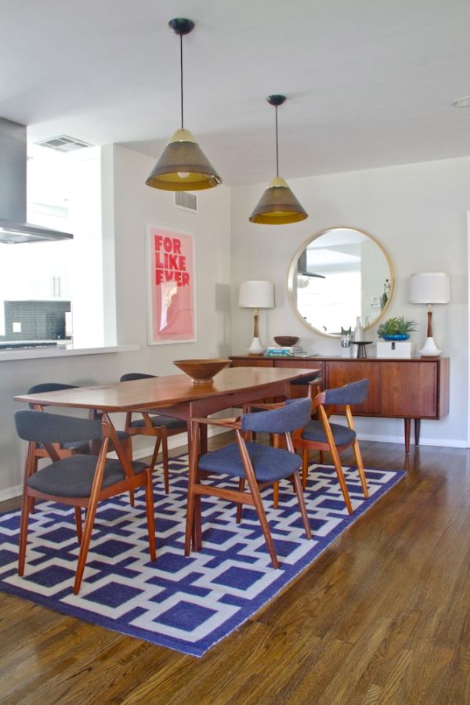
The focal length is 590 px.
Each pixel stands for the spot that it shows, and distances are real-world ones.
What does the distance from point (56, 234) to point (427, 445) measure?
3.69m

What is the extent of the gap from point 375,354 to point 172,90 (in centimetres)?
306

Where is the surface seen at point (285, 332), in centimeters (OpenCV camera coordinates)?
(53, -21, 612)

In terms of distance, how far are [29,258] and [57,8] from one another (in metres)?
4.66

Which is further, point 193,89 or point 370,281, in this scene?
point 370,281

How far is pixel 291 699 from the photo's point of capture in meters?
1.77

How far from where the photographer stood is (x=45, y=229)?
4.38m

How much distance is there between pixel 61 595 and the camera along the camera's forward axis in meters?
2.42

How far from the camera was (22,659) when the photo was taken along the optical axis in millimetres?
1980

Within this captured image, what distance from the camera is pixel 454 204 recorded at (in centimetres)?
525

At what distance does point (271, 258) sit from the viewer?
20.2 ft

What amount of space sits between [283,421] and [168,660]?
1107 mm

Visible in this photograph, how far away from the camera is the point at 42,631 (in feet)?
7.07

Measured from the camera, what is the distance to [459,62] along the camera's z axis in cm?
330

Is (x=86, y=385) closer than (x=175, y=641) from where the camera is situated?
No

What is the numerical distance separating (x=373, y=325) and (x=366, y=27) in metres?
3.12

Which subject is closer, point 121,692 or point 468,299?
point 121,692

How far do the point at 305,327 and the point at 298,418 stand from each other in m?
3.31

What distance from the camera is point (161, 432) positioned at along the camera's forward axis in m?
3.71

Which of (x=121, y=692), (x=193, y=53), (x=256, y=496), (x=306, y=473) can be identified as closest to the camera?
(x=121, y=692)

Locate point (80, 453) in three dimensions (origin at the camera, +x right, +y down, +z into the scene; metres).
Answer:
(-0.88, 0.57, 3.34)

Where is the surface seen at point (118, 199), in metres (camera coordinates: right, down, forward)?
(-0.95, -1.26, 4.81)

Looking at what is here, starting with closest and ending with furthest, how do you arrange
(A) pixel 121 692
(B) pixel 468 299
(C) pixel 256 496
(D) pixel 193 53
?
1. (A) pixel 121 692
2. (C) pixel 256 496
3. (D) pixel 193 53
4. (B) pixel 468 299
